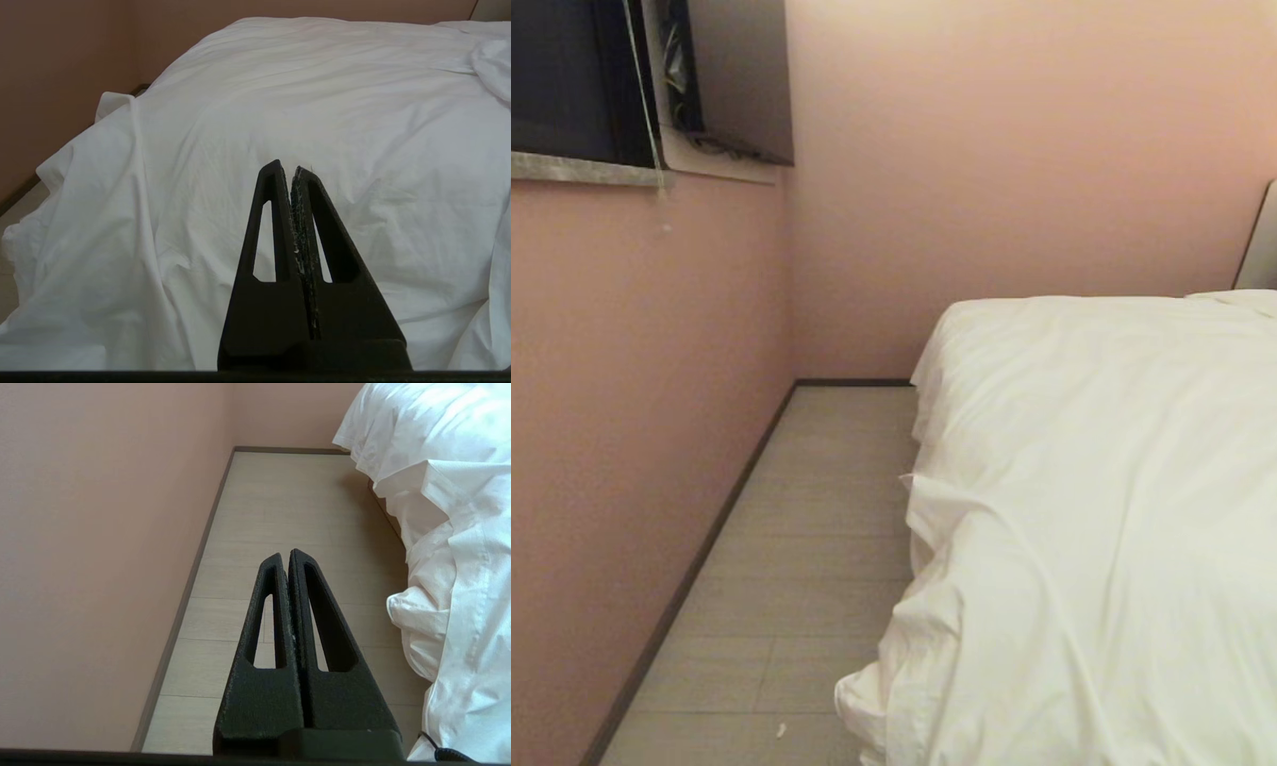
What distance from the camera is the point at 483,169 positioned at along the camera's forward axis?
1.468ft

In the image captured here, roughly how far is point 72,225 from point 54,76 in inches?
48.76

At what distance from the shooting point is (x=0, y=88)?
1.166 metres

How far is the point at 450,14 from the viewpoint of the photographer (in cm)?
215.6

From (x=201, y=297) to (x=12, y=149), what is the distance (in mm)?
1153

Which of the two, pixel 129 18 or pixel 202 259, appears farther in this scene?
pixel 129 18

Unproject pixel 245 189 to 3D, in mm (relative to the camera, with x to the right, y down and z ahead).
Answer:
(-13, -3, 449)

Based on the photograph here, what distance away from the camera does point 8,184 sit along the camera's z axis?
1.218 metres

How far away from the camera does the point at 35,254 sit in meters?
0.505

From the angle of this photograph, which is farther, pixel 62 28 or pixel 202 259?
pixel 62 28

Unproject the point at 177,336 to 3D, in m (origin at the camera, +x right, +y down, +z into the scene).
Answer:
(-0.097, 0.183, 0.431)

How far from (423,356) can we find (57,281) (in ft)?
1.673

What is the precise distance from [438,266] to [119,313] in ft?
1.422

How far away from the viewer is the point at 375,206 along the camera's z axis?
0.447 metres

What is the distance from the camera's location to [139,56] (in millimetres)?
2298

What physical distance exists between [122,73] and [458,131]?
2.034 meters

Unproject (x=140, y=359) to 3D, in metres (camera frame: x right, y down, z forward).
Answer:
(-0.153, 0.223, 0.457)

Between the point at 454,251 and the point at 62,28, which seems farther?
the point at 62,28

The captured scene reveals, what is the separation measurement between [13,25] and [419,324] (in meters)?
1.506

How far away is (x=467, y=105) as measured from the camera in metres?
0.530

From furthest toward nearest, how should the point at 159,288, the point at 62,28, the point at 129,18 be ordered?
1. the point at 129,18
2. the point at 62,28
3. the point at 159,288

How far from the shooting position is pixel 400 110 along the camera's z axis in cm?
52.2

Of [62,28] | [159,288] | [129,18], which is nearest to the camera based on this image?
[159,288]
